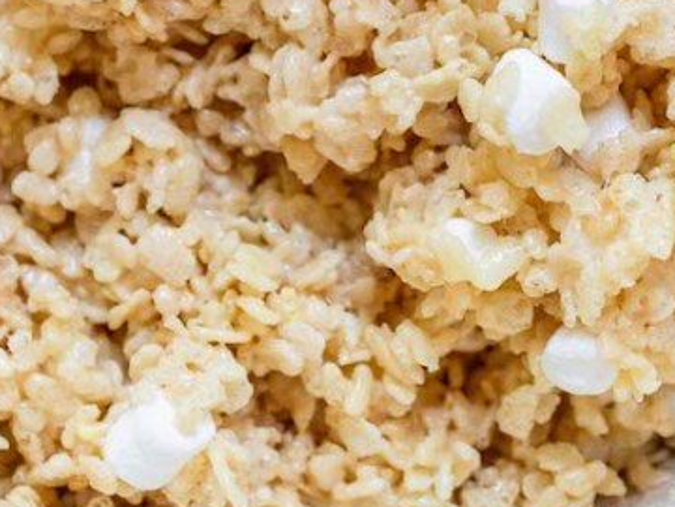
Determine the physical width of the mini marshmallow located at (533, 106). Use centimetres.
1.2 centimetres

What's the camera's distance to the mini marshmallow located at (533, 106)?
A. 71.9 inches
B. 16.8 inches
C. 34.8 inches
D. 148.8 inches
B

